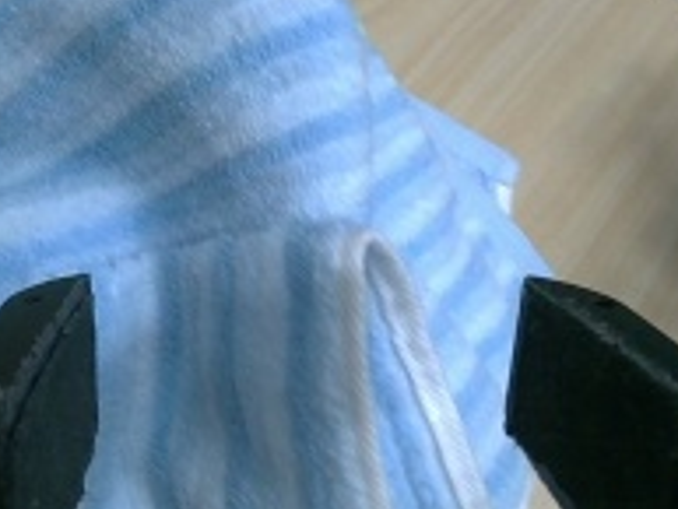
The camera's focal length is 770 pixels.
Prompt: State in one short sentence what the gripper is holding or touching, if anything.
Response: The gripper's jaws are open on either side of some cloth, and it doesn't appear to be gripping anything.

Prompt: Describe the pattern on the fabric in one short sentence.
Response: The fabric has light blue and whitish stripes.

Prompt: i need the depth for the spot at (321, 349)
Answer in inches.
Response: About 5.5 inches.

Prompt: Is the spot at (665, 75) in excess of 7 inches from the lens?
Response: Yes

Prompt: Figure out whether the striped towel at (198, 268) or the spot at (539, 89) is nearer the camera.
Response: Closer: the striped towel at (198, 268)

Prompt: Depth reading at the spot at (630, 40)? Answer in inches.
Response: 14.3 inches from the camera.

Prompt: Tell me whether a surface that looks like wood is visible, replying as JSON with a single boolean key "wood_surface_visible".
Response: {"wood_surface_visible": true}

